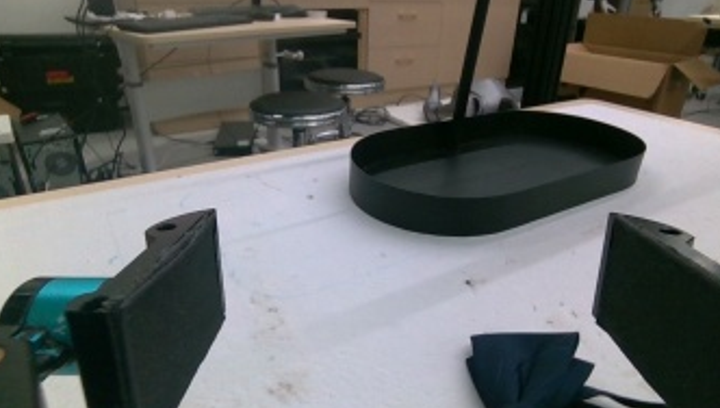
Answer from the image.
For pixel (278, 14) and pixel (131, 209), how much farther from the camera is the first? -> 1435 mm
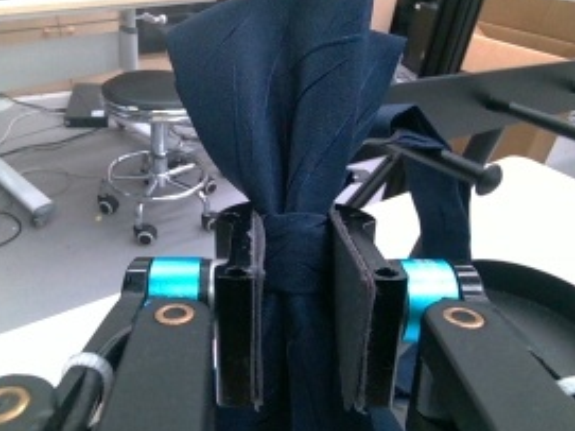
For pixel (100, 66) and pixel (556, 217), how much farther from the camera is the first? -> 1195 mm
